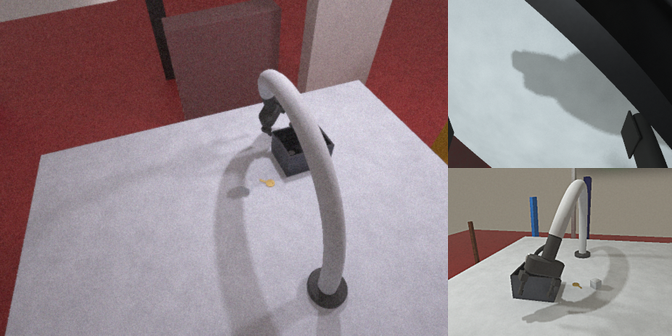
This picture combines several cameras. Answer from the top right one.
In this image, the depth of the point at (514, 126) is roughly 0.208 m.
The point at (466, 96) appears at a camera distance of 0.208 m.
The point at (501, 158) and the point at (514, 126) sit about 0.069 m from each other.
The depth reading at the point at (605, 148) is 0.185 m.
